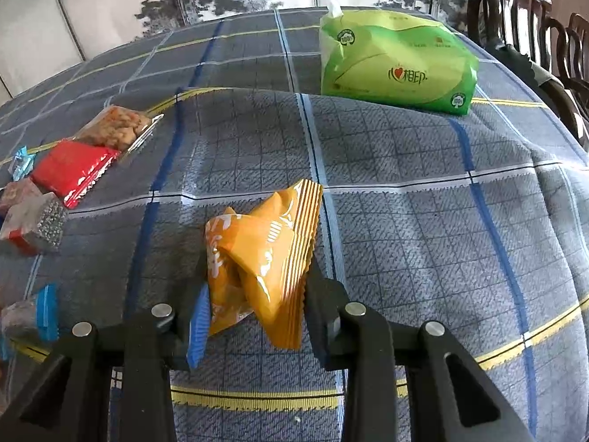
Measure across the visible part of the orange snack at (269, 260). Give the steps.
Actual size ≈ 3.8 cm
Edges: (207, 251), (309, 266)
Apparent size = sqrt((309 - 207)^2 + (266 - 251)^2) = 103 px
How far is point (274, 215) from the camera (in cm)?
10.4
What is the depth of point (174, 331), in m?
0.068
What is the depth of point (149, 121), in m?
0.215
